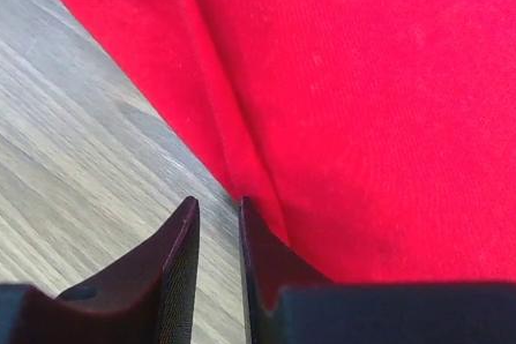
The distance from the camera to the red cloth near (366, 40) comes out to one hundred thirty-three millimetres.
